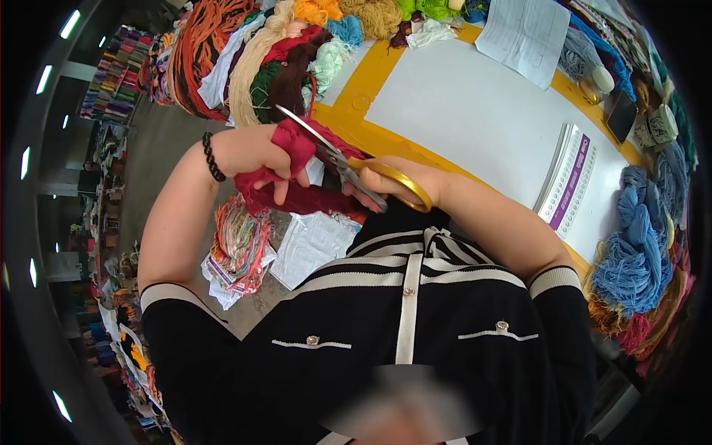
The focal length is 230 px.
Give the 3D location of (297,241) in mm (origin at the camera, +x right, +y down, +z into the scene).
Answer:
(-306, 96, 1255)

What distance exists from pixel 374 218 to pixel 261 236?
0.944 metres

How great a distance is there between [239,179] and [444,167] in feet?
1.160

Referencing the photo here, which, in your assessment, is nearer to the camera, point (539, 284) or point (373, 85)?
point (539, 284)

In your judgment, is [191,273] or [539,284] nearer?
[539,284]

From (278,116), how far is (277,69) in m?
0.126

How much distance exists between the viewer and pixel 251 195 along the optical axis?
27.8 centimetres

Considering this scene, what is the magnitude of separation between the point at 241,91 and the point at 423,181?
52.2 cm

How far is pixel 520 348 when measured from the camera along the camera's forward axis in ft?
0.452

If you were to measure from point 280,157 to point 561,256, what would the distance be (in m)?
0.374

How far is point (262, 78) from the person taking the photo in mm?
461

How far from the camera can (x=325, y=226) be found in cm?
120.8

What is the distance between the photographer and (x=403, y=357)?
0.573ft

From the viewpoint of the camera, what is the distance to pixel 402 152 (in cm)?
42.8

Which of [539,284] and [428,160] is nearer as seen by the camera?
[539,284]

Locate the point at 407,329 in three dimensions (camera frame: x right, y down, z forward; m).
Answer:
(0.052, 0.100, 0.197)

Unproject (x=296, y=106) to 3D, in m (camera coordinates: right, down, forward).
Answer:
(-0.131, -0.279, 0.483)

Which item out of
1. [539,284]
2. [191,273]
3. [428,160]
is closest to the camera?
[539,284]

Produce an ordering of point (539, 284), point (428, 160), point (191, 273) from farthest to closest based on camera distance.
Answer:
point (428, 160) → point (191, 273) → point (539, 284)

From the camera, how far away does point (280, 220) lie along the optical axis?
130.6 centimetres

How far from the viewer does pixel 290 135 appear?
0.243 metres

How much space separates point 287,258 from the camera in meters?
1.276

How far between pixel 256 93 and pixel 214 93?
31.0 cm
